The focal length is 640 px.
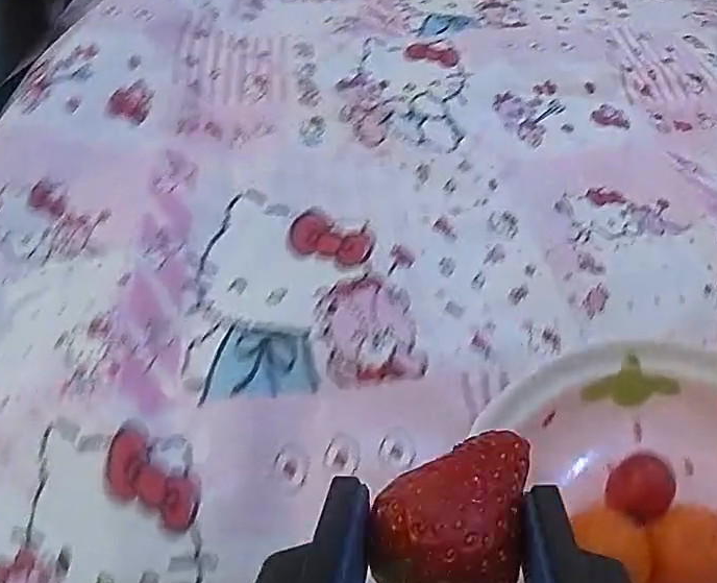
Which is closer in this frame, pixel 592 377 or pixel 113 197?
pixel 592 377

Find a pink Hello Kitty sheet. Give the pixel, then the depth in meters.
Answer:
(439, 140), 0.398 meters

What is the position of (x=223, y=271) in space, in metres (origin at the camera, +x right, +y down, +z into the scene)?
(-0.069, -0.011, 0.323)

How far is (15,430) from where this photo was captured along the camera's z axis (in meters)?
0.248

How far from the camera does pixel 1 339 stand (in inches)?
10.70

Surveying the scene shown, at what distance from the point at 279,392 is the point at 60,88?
0.791 ft

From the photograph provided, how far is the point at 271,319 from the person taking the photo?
0.294 m

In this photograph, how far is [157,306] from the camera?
296 millimetres

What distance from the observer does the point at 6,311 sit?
0.922ft

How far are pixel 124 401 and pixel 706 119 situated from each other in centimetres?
42.1

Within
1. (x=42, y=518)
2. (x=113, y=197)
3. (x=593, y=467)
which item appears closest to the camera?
(x=42, y=518)

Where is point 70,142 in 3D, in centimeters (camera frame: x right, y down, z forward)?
(-17.0, -8.8, 34.3)

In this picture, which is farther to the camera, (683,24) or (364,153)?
(683,24)

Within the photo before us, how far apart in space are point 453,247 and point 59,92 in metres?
0.256

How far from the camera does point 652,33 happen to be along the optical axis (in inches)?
19.04

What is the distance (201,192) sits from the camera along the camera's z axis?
35.1 centimetres

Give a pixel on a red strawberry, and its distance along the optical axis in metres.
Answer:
(451, 526), 0.104 metres

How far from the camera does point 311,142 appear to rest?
0.388 m

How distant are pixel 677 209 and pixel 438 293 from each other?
167mm
